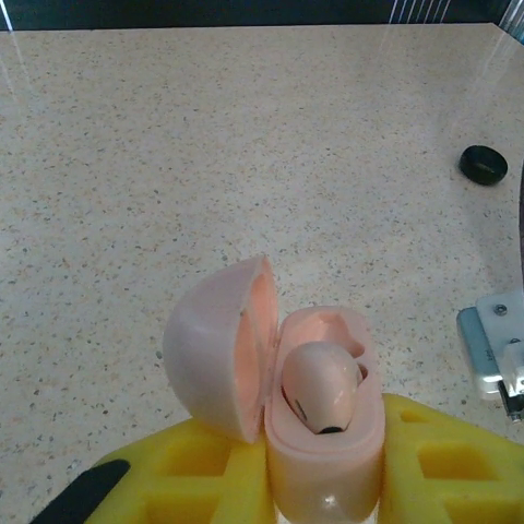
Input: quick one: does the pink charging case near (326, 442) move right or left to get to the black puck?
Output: Right
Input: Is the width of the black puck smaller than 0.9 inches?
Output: No
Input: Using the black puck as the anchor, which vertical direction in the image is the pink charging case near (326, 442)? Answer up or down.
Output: Down
